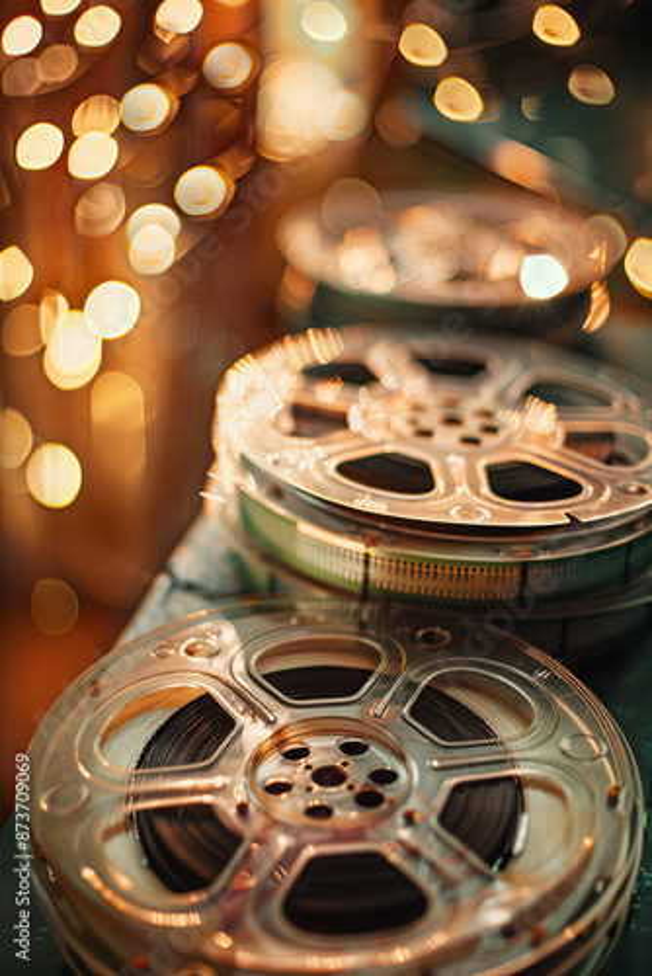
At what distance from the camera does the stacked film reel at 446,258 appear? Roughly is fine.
approx. 0.87 m

